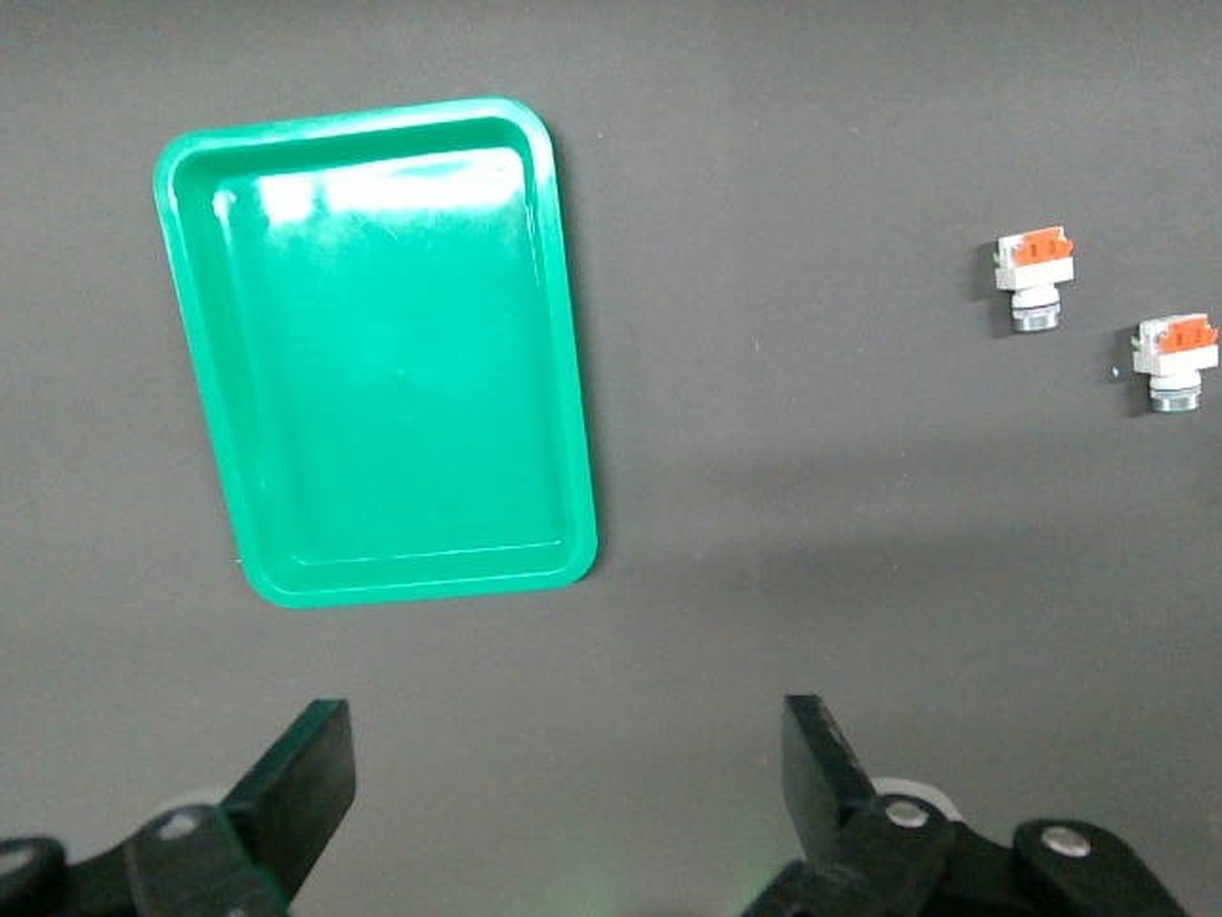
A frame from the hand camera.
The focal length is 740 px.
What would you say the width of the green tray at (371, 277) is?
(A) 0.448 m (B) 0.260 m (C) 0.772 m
(B) 0.260 m

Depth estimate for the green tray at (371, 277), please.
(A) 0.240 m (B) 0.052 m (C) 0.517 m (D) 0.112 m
(C) 0.517 m

